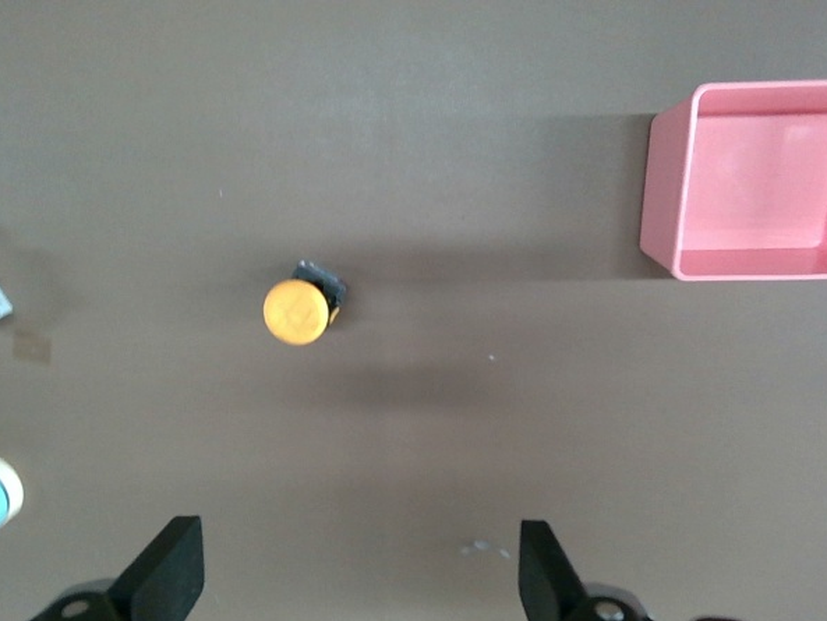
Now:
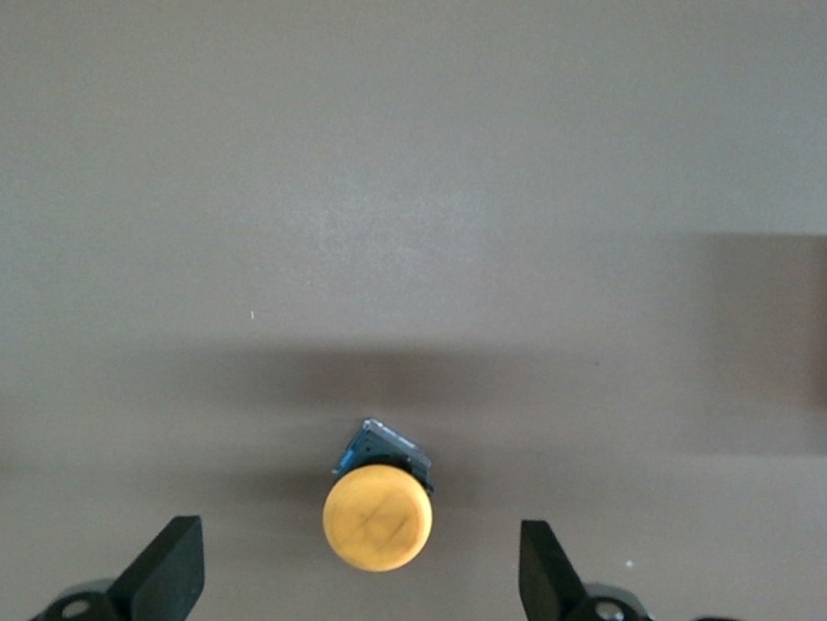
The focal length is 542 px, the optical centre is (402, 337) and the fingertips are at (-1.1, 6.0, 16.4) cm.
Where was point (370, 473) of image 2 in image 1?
[289, 284]
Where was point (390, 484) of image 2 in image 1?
[301, 292]
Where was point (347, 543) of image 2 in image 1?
[278, 326]
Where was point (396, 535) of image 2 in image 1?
[306, 321]
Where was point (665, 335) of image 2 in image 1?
[512, 196]
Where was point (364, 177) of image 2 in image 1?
[289, 87]
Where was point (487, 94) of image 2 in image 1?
[373, 16]
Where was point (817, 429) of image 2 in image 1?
[623, 260]
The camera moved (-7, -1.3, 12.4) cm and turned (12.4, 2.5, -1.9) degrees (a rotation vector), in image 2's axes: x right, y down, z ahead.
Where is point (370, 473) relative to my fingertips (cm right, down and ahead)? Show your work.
Same point in image 1: (289, 284)
Lens distortion: small
Corrected for the turn = (289, 284) rotated by (-12.4, -2.5, 1.9) degrees = (264, 398)
Shift in x = 264 − 370 = -106 px
Pixels from centre = 264 − 402 = -138 px
Depth = (focal length × move right − pixels from centre × move ahead) / shift = (542 × (-7) − (-138) × 12.4) / (-106) = (-3794 − (-1711.2)) / (-106) = -2082.8 / (-106) = 19.6 cm
Right of the camera = (x − centre x) × depth / focal length = (370 − 402) × 19.6 / 542 = -1.2 cm
Down from the camera = (y − centre y) × depth / focal length = (473 − 337) × 19.6 / 542 = 4.9 cm
From the fingertips = (right, down, depth) − fingertips = (-1.2, 4.9, 19.6) − (-1.1, 6.0, 16.4) = (-0.1, -1.1, 3.2) cm
Between the fingers? no
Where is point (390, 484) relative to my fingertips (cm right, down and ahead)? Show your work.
Same point in image 1: (301, 292)
Lens distortion: small
Corrected for the turn = (301, 292) rotated by (-12.4, -2.5, 1.9) degrees = (275, 406)
Shift in x = 275 − 390 = -115 px
Pixels from centre = 275 − 402 = -127 px
Depth = (focal length × move right − pixels from centre × move ahead) / shift = (542 × (-7) − (-127) × 12.4) / (-115) = (-3794 − (-1574.8)) / (-115) = -2219.2 / (-115) = 19.3 cm
Right of the camera = (x − centre x) × depth / focal length = (390 − 402) × 19.3 / 542 = -0.4 cm
Down from the camera = (y − centre y) × depth / focal length = (484 − 337) × 19.3 / 542 = 5.2 cm
From the fingertips = (right, down, depth) − fingertips = (-0.4, 5.2, 19.3) − (-1.1, 6.0, 16.4) = (0.7, -0.8, 2.9) cm
Between the fingers? no
